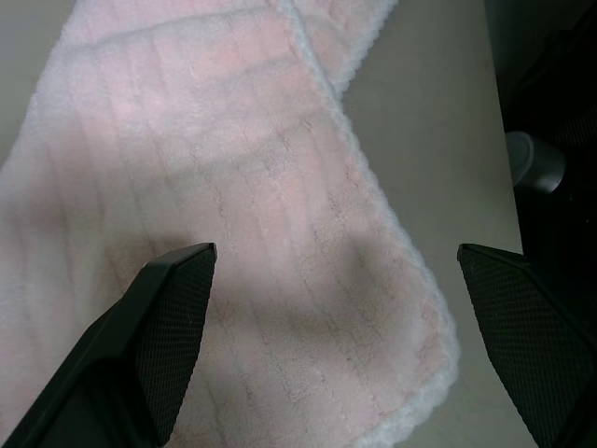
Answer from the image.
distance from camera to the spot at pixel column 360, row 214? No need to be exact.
138mm
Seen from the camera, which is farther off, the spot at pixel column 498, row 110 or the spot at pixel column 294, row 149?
The spot at pixel column 498, row 110
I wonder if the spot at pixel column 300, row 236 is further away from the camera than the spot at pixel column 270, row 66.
No
